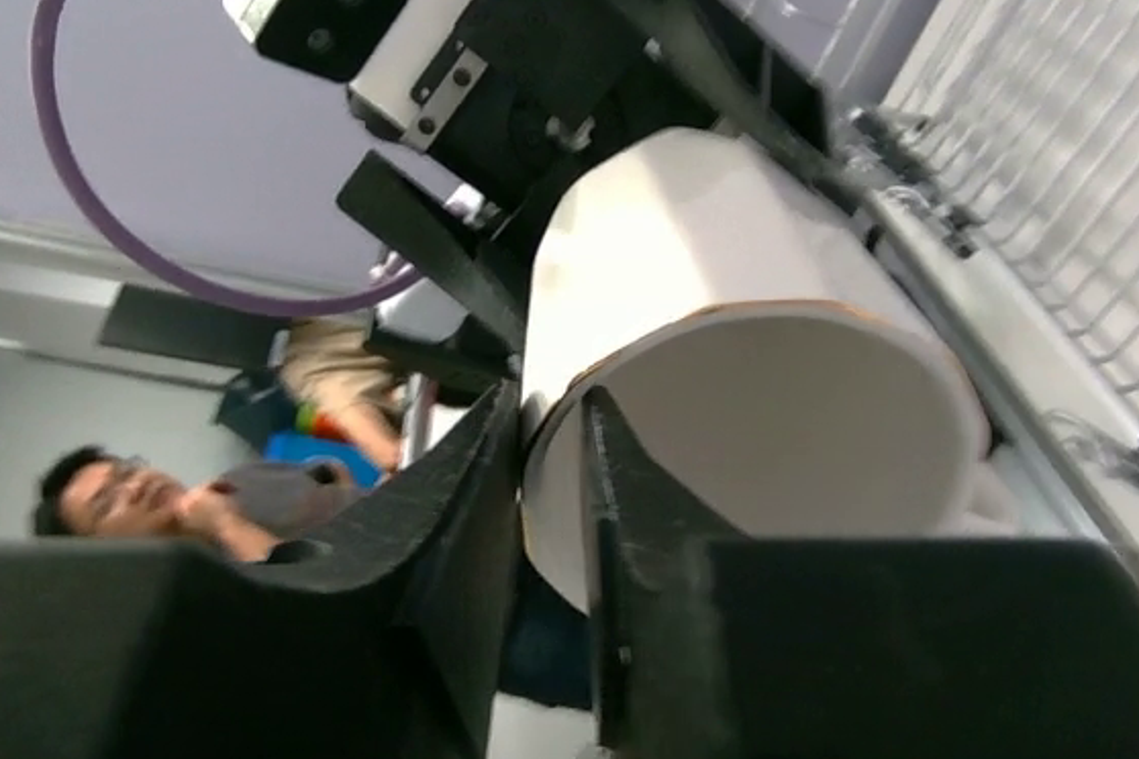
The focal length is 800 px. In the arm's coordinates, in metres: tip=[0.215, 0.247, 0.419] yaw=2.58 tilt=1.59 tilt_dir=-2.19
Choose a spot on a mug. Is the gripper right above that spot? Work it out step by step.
Mug: pixel (766, 362)
Where the gripper would land: (859, 457)
Gap right in the image ≈ -0.005 m
Gap up in the image ≈ 0.024 m
Image right, in the arm's axes = (cos(yaw), sin(yaw)) = (cos(2.58), sin(2.58)) = (-0.846, 0.533)
Image up, in the arm's axes = (-sin(yaw), cos(yaw)) = (-0.533, -0.846)
Move = gap right × image right + gap up × image up = -0.005 × (-0.846, 0.533) + 0.024 × (-0.533, -0.846) = (-0.009, -0.023) m
New position = tip + move = (0.215, 0.247) + (-0.009, -0.023) = (0.206, 0.224) m
Distance to move = √((-0.009)² + (-0.023)²) = 0.025 m
Lined up (within 0.02 m)? 0.025 ≥ 0.02, so no
